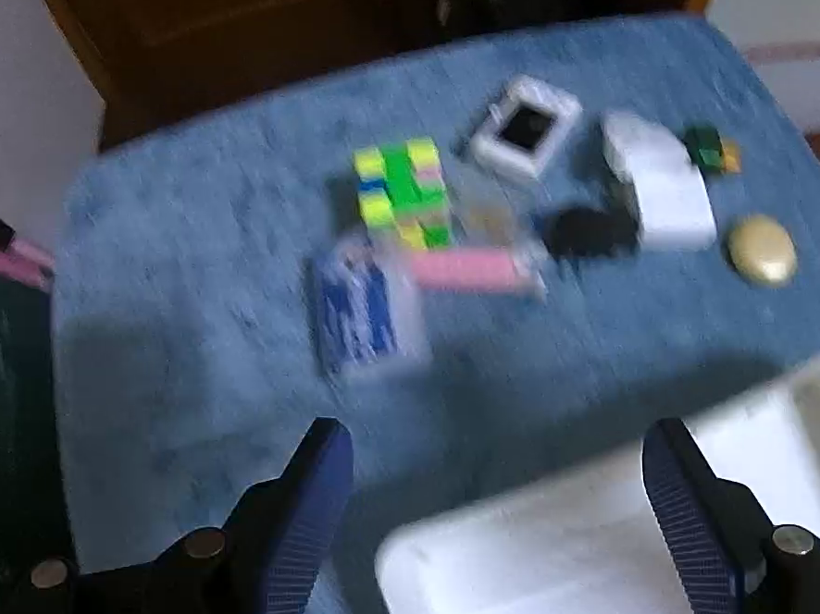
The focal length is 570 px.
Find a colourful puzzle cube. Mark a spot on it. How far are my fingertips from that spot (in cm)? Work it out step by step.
Where the fingertips would meet: at (491, 432), depth ≈ 13.1 cm
Colourful puzzle cube: at (400, 180), depth ≈ 35.0 cm
Forward = object depth - fingertip depth = 35.0 - 13.1 = 21.9 cm
Right of the fingertips ≈ -5.7 cm
Down from the fingertips ≈ -10.0 cm
Straight-line distance = sqrt(forward^2 + right^2 + down^2) = sqrt(21.9^2 + (-5.7)^2 + (-10.0)^2) = 24.7 cm
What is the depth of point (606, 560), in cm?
30.3
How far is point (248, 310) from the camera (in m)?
0.36
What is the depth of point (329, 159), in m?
0.42
